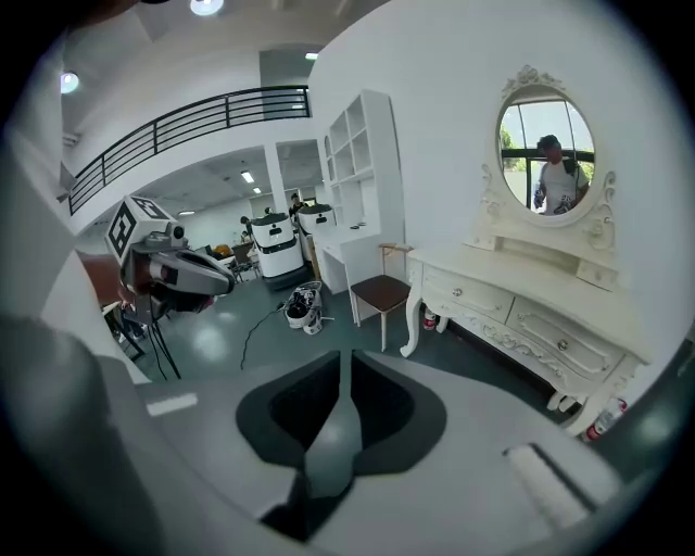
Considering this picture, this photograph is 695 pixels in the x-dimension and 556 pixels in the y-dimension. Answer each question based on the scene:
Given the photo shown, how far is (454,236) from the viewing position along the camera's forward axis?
3.177 ft

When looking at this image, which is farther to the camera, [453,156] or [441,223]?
[441,223]

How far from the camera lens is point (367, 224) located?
183.1 centimetres

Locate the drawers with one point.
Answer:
(558,342)

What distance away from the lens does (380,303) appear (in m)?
1.076

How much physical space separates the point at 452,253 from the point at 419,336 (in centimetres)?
79.1

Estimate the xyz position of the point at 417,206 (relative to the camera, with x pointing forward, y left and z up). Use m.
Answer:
(1.204, -0.563, 0.545)

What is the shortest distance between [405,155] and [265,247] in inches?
85.07

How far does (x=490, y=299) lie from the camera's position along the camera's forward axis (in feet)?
1.564

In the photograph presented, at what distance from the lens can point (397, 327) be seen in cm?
136.0

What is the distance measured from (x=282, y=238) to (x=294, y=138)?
215.8 cm

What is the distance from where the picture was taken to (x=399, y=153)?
1162 mm

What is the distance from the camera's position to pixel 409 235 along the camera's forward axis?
1.386 m

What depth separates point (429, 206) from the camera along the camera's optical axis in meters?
1.094

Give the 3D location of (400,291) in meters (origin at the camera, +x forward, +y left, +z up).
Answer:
(1.153, -0.383, -0.123)

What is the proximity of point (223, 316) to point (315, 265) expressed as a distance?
1.590 metres

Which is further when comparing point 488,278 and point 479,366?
point 479,366

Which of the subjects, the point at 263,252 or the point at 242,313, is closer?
the point at 242,313
